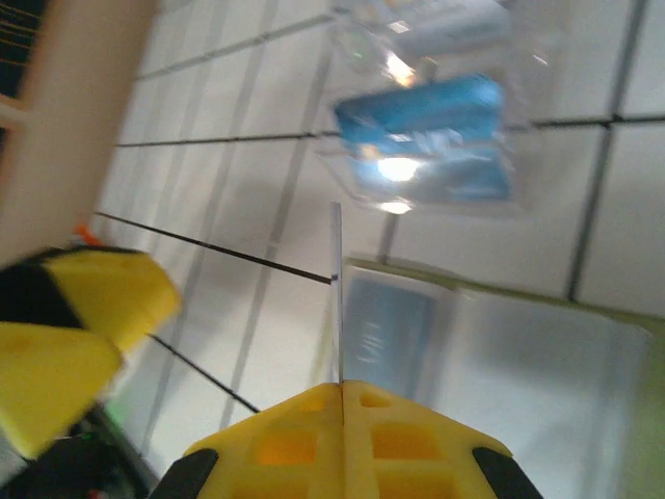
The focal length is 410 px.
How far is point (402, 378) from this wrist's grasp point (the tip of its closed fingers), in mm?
116

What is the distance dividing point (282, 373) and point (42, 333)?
0.526 feet

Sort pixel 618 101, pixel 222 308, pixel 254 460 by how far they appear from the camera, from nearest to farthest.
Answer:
pixel 254 460, pixel 618 101, pixel 222 308

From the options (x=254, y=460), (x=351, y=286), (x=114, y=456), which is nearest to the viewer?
(x=254, y=460)

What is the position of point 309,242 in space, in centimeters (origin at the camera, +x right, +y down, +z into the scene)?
(-1.6, -0.8, 28.2)

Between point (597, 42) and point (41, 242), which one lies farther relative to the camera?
point (41, 242)

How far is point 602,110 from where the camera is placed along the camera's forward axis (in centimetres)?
17.8

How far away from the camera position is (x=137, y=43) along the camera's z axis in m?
0.61

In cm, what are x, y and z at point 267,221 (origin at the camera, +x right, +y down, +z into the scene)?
(-5.0, -2.5, 31.6)

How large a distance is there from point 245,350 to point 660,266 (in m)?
0.25

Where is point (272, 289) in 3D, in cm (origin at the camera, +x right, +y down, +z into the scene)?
(-4.3, 2.6, 29.6)

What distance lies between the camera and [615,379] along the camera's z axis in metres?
0.15

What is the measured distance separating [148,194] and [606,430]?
47.4cm

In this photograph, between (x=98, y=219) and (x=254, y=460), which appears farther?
(x=98, y=219)

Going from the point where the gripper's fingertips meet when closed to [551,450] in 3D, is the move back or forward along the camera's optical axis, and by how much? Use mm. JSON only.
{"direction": "forward", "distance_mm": 64}

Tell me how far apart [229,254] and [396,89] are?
0.20m

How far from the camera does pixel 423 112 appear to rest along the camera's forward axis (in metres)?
0.19

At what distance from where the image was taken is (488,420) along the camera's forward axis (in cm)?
17.3

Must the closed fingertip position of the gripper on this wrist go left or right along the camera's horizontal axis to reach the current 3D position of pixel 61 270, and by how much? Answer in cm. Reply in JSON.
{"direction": "left", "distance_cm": 12.2}

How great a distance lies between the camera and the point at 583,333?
161mm

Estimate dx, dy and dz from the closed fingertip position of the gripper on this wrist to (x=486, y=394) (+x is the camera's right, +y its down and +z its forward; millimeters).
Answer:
(65, 26, 83)

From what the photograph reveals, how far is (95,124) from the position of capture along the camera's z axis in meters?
0.62

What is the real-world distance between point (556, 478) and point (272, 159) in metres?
0.27

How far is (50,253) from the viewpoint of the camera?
195 mm

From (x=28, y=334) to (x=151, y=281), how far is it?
51mm

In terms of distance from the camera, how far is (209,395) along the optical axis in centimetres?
31.8

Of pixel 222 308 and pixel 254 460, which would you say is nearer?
pixel 254 460
